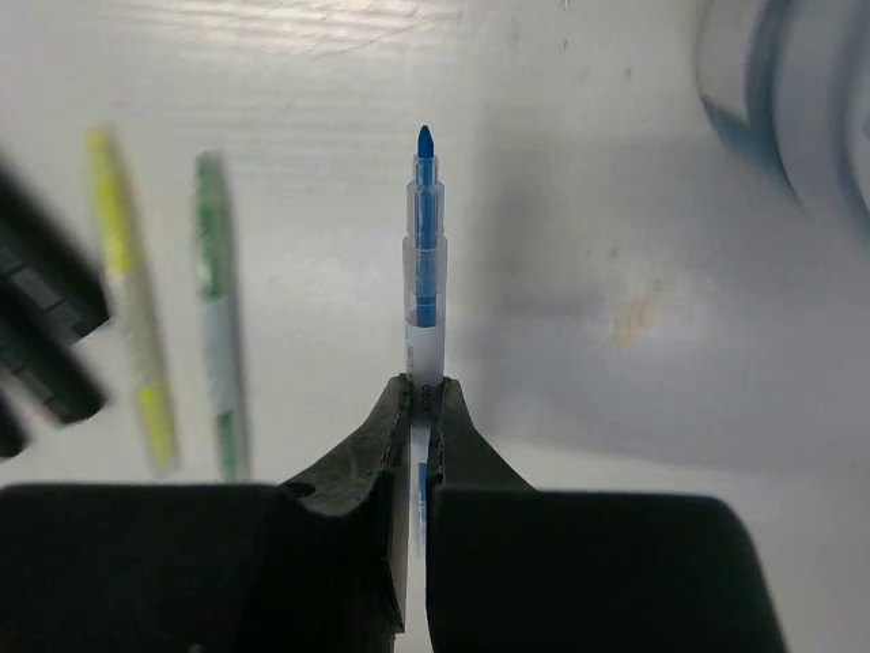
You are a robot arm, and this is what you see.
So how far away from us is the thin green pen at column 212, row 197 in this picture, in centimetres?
Roughly 16.5 centimetres
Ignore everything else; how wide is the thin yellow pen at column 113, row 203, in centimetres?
Roughly 1.5 centimetres
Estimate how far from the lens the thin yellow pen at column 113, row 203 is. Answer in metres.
Roughly 0.170 metres
